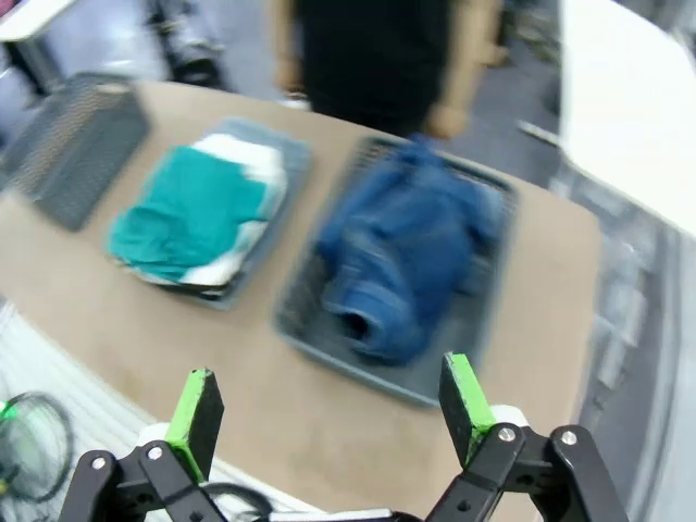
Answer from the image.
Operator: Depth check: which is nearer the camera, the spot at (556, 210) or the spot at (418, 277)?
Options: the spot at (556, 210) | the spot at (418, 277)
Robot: the spot at (418, 277)
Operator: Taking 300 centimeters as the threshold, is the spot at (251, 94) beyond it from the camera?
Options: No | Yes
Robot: No
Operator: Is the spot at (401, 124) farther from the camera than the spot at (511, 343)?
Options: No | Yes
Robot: Yes
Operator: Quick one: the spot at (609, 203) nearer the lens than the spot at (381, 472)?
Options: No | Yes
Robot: No
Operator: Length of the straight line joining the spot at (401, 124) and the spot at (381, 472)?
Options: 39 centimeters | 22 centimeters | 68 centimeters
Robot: 68 centimeters
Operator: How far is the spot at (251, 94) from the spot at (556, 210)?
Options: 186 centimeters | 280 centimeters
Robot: 186 centimeters
